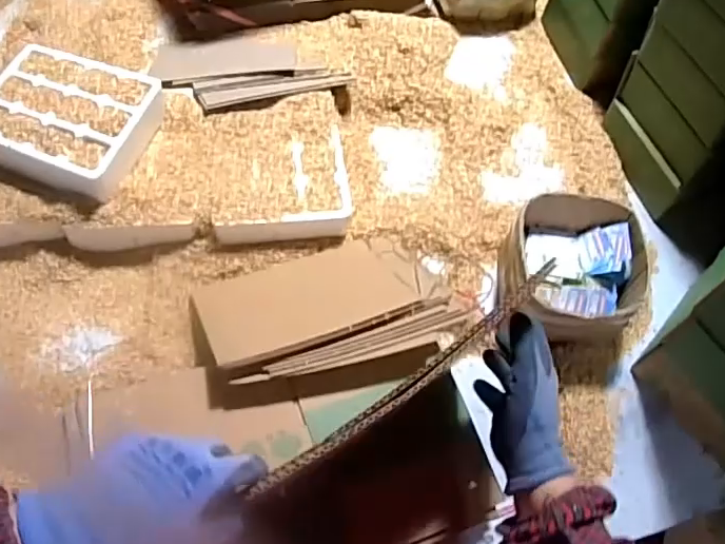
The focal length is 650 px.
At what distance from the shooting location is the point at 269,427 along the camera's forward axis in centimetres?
71.6

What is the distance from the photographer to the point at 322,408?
0.742m

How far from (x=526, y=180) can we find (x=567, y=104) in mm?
178

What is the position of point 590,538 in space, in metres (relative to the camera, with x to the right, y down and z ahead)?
(0.188, 0.215, 0.464)

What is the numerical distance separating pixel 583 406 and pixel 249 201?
523 millimetres

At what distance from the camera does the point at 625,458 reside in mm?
800

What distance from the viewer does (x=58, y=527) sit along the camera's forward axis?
302mm

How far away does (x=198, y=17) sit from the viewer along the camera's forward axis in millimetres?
1012

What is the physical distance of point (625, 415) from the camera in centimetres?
83.1

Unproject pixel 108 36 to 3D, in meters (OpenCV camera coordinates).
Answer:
(-0.444, -0.412, 1.023)

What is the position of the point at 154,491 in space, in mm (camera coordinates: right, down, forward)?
(-111, 129, 342)

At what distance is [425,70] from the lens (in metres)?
1.030

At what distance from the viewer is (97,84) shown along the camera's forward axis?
31.69 inches

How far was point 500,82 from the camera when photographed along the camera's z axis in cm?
107.6

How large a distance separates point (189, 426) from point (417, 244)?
0.396 meters
